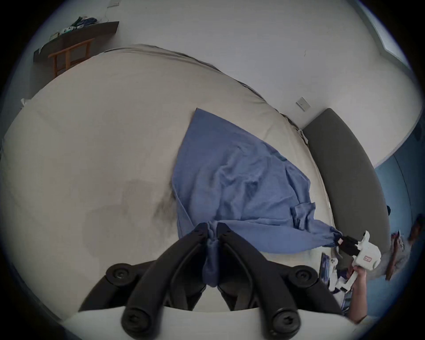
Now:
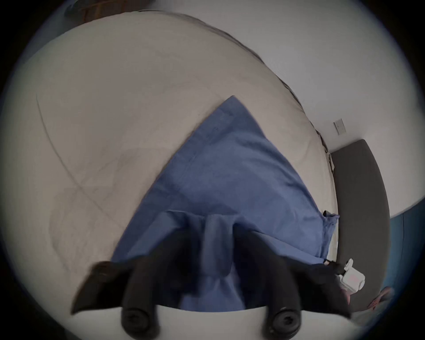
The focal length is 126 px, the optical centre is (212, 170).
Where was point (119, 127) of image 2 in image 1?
[149, 153]
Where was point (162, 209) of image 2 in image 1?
[178, 180]
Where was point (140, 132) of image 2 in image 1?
[159, 153]
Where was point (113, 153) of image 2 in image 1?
[151, 164]
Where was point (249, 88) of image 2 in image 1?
[208, 107]
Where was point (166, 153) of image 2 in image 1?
[173, 159]
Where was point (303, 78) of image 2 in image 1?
[258, 73]
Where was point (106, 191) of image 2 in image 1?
[153, 179]
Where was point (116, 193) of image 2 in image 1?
[157, 178]
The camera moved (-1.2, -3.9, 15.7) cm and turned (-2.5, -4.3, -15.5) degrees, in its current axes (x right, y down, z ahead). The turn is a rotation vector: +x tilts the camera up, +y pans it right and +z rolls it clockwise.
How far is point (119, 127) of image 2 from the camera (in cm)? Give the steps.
Same point in image 1: (149, 153)
Lens distortion: too large to triangulate
Depth by eye ≈ 9.4 cm
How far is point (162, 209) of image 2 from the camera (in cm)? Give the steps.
Same point in image 1: (178, 180)
Lens distortion: too large to triangulate
Depth by eye ≈ 9.3 cm
